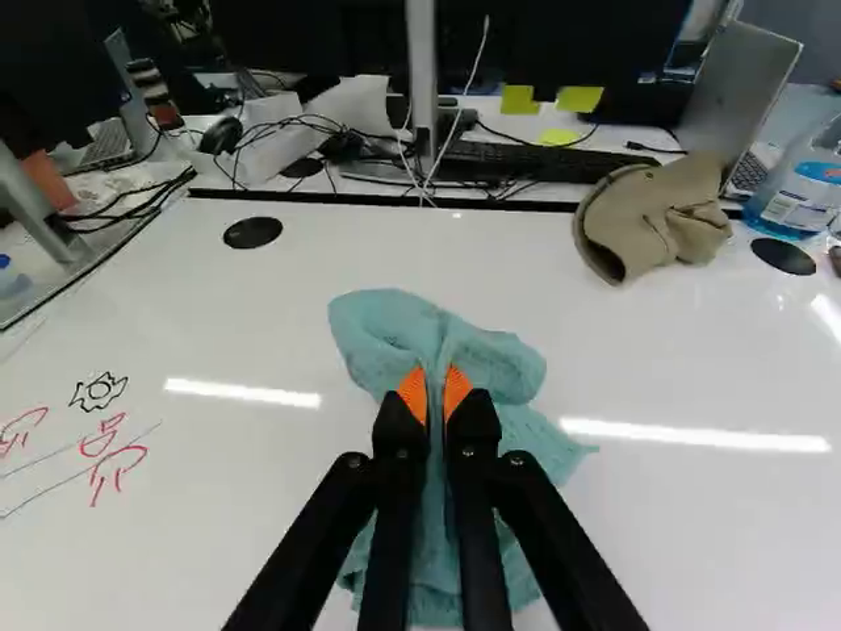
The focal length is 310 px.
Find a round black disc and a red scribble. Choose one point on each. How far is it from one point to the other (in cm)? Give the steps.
Round black disc: at (250, 233), depth ≈ 50.1 cm
Red scribble: at (97, 479), depth ≈ 26.5 cm
Offset in the image plane ≈ 28.4 cm
Depth offset = 50.1 - 26.5 = 23.6 cm
Distance = √(offset in the image plane² + depth offset²) = √(28.4² + 23.6²) = 36.9 cm
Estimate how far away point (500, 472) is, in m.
0.120
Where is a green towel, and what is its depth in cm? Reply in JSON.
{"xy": [386, 329], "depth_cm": 19.5}
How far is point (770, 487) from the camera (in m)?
0.258
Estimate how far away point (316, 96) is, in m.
0.697
